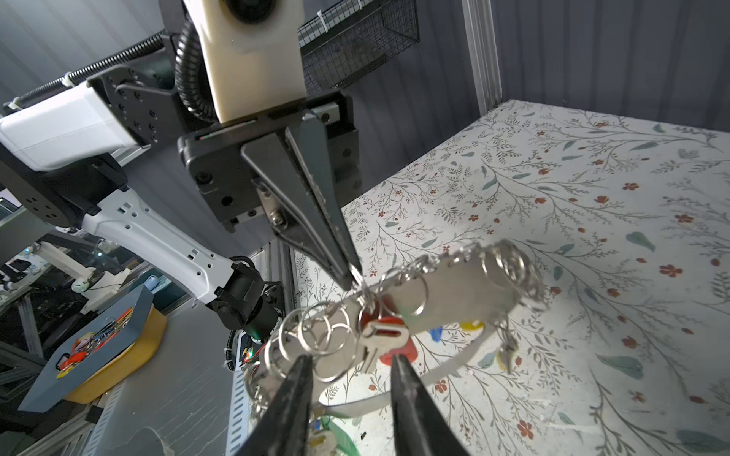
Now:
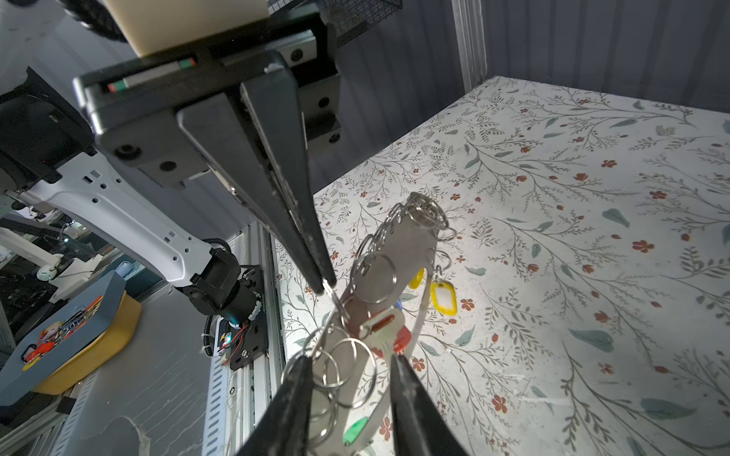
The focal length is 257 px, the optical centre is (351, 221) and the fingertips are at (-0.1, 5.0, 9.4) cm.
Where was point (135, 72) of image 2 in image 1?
[218, 130]
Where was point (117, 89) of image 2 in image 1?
[204, 138]
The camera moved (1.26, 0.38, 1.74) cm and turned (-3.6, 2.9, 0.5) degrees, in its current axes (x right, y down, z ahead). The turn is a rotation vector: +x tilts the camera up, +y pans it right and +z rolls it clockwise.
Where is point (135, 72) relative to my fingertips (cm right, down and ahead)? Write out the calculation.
Same point in image 1: (218, 130)
Lens distortion: small
Without the rotation = (218, 130) rotated by (3.6, -2.9, -0.5) degrees = (196, 110)
Shift in x = 196 - 135 = 61 px
Pixels from centre = 196 - 351 = -155 px
Depth = (focal length × move right - pixels from centre × move ahead) / shift = (257 × 1.26 - (-155) × 1.74) / 61 = (323.82 - (-269.7)) / 61 = 593.52 / 61 = 9.7 cm
Right of the camera ≈ -8.2 cm
Down from the camera ≈ -5.3 cm
Offset = (right, down, depth) - fingertips = (-8.2, -5.3, 9.7) - (-0.1, 5.0, 9.4) = (-8.1, -10.3, 0.3) cm
Between the fingers? no
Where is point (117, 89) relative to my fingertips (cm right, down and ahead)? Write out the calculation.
Same point in image 1: (204, 138)
Lens distortion: small
Without the rotation = (204, 138) rotated by (3.6, -2.9, -0.5) degrees = (182, 118)
Shift in x = 182 - 117 = 65 px
Pixels from centre = 182 - 351 = -169 px
Depth = (focal length × move right - pixels from centre × move ahead) / shift = (257 × 1.26 - (-169) × 1.74) / 65 = (323.82 - (-294.06)) / 65 = 617.88 / 65 = 9.5 cm
Right of the camera ≈ -8.7 cm
Down from the camera ≈ -4.6 cm
Offset = (right, down, depth) - fingertips = (-8.7, -4.6, 9.5) - (-0.1, 5.0, 9.4) = (-8.6, -9.6, 0.1) cm
Between the fingers? no
